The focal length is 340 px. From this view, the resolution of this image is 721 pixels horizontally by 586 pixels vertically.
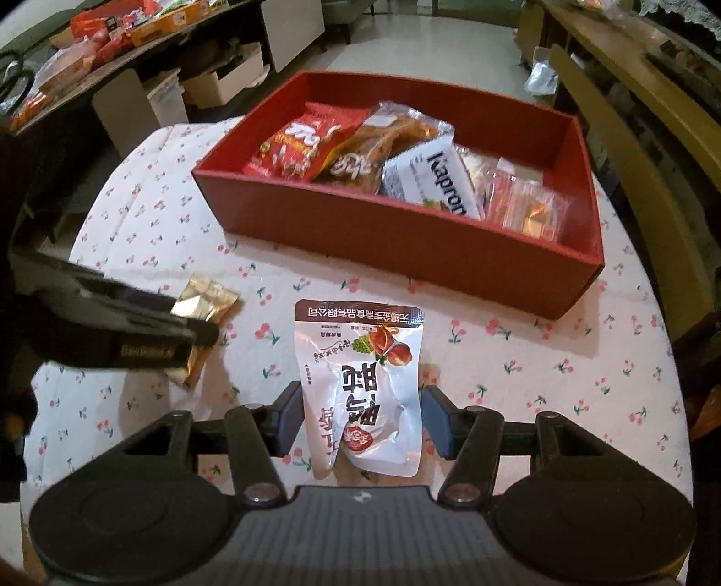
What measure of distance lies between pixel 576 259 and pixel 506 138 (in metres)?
0.19

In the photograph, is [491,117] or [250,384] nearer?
[250,384]

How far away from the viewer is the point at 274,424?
9.7cm

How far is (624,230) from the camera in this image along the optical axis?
26.0 centimetres

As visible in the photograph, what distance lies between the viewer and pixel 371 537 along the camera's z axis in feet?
0.14

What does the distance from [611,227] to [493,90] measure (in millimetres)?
1010

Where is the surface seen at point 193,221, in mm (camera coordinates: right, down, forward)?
(-158, -69, 293)

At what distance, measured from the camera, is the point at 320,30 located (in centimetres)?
117.8

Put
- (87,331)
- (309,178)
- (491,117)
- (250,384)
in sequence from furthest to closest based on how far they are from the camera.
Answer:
(491,117), (309,178), (250,384), (87,331)

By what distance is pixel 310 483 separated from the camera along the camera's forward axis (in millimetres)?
173

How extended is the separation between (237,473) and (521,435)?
2.88 inches

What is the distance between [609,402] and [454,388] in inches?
4.58

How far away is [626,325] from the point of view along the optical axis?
20.9 centimetres

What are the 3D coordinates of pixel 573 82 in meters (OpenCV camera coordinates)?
(0.390, -0.396, 0.450)

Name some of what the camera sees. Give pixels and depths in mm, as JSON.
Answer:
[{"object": "white chestnut pouch", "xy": [363, 388], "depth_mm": 145}]

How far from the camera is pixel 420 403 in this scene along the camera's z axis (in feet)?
0.44

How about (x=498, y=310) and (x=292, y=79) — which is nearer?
(x=498, y=310)

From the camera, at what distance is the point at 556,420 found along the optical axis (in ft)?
0.25
